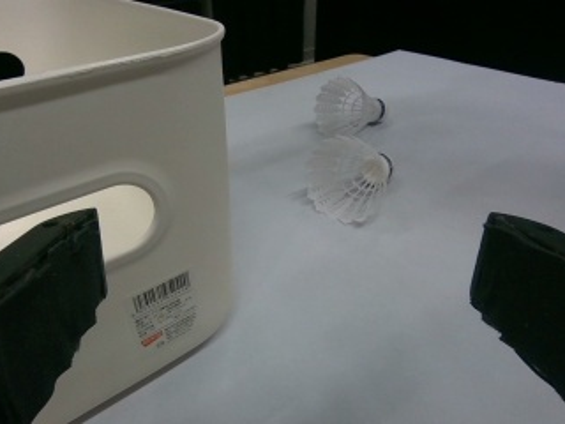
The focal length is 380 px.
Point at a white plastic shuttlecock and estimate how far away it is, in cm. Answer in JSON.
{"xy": [346, 110], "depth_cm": 40.1}
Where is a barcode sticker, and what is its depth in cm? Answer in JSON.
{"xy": [163, 313], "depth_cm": 16.1}
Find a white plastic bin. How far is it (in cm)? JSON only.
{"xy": [94, 131], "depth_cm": 10.9}
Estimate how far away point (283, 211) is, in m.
0.298
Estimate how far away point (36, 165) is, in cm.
10.4
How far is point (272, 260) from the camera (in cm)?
25.3
